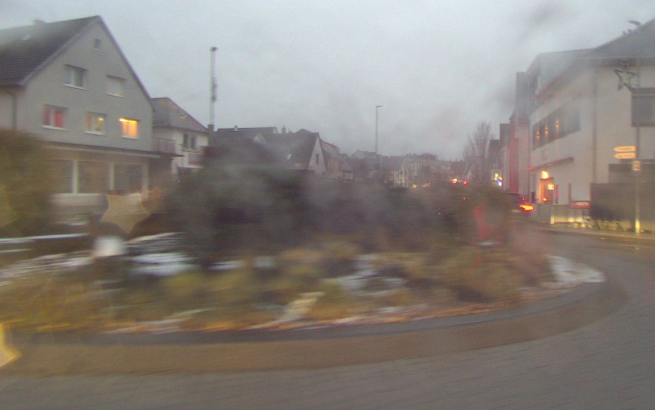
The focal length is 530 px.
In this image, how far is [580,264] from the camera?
8649 millimetres

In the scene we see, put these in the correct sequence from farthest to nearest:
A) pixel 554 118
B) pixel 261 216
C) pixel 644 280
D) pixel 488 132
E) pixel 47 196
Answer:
1. pixel 488 132
2. pixel 554 118
3. pixel 47 196
4. pixel 644 280
5. pixel 261 216

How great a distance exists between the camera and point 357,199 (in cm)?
838

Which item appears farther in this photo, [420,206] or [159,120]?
[159,120]

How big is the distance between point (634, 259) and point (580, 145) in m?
14.8

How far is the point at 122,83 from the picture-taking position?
130ft

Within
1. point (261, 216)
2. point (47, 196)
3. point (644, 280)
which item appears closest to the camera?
point (261, 216)

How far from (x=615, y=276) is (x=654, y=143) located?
1896cm

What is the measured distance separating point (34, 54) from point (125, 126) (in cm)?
788

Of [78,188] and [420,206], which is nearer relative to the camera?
[420,206]

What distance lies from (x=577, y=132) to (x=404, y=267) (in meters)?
22.3

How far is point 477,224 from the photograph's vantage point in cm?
1091

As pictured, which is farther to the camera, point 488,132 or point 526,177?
point 488,132

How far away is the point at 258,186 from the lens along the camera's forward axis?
17.2 ft

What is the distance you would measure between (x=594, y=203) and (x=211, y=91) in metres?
19.4

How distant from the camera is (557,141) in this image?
29.3 meters

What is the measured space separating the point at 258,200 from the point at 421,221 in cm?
347

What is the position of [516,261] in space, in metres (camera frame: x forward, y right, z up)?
(6.64, 2.40, -0.69)

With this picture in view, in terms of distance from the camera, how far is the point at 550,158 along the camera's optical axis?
102 ft

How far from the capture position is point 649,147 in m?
23.7

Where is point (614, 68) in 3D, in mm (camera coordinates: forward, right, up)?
(23821, 13401, 6095)

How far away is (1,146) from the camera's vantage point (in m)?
8.24

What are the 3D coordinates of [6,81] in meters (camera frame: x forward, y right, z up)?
(33.41, -19.65, 7.30)
